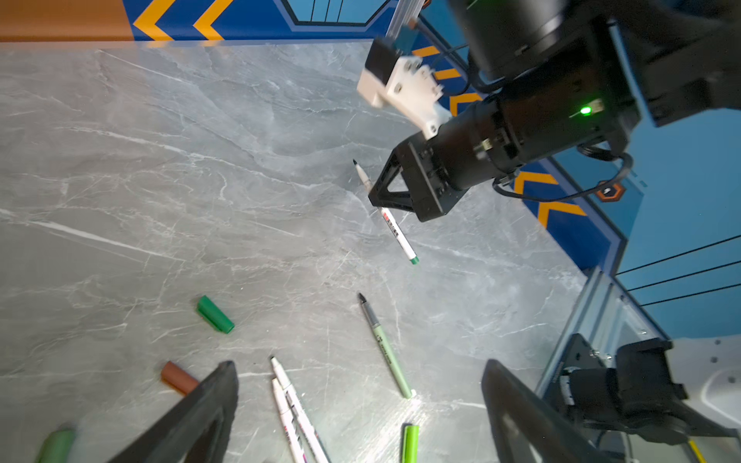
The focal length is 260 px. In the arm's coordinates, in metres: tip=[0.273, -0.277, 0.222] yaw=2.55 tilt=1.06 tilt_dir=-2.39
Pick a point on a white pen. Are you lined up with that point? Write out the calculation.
White pen: pixel (310, 433)
Going straight down, the gripper lands at: (281, 392)
Gap right in the image ≈ 0.030 m
Gap up in the image ≈ -0.030 m
Image right, in the arm's axes = (cos(yaw), sin(yaw)) = (cos(2.55), sin(2.55)) = (-0.830, 0.558)
Image up, in the arm's axes = (-sin(yaw), cos(yaw)) = (-0.558, -0.830)
Move = gap right × image right + gap up × image up = 0.030 × (-0.830, 0.558) + (-0.030) × (-0.558, -0.830) = (-0.008, 0.042) m
Goal = tip + move = (0.273, -0.277) + (-0.008, 0.042) = (0.265, -0.235) m
Length of the move = √((-0.008)² + 0.042²) = 0.043 m
Lined up (within 0.02 m)? 0.043 ≥ 0.02, so no
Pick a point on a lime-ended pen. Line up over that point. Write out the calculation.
Lime-ended pen: pixel (374, 322)
Going straight down, the gripper lands at: (281, 392)
Gap right in the image ≈ 0.099 m
Gap up in the image ≈ 0.069 m
Image right, in the arm's axes = (cos(yaw), sin(yaw)) = (cos(2.55), sin(2.55)) = (-0.830, 0.558)
Image up, in the arm's axes = (-sin(yaw), cos(yaw)) = (-0.558, -0.830)
Move = gap right × image right + gap up × image up = 0.099 × (-0.830, 0.558) + 0.069 × (-0.558, -0.830) = (-0.121, -0.002) m
Goal = tip + move = (0.273, -0.277) + (-0.121, -0.002) = (0.152, -0.279) m
Length of the move = √((-0.121)² + (-0.002)²) = 0.121 m
Lined up before the move (within 0.02 m)? 0.121 ≥ 0.02, so no
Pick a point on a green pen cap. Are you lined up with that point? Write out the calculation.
Green pen cap: pixel (209, 311)
Going straight down, the gripper lands at: (281, 392)
Gap right in the image ≈ -0.080 m
Gap up in the image ≈ 0.065 m
Image right, in the arm's axes = (cos(yaw), sin(yaw)) = (cos(2.55), sin(2.55)) = (-0.830, 0.558)
Image up, in the arm's axes = (-sin(yaw), cos(yaw)) = (-0.558, -0.830)
Move = gap right × image right + gap up × image up = -0.080 × (-0.830, 0.558) + 0.065 × (-0.558, -0.830) = (0.030, -0.099) m
Goal = tip + move = (0.273, -0.277) + (0.030, -0.099) = (0.303, -0.376) m
Length of the move = √(0.030² + (-0.099)²) = 0.103 m
Lined up (within 0.02 m)? 0.103 ≥ 0.02, so no
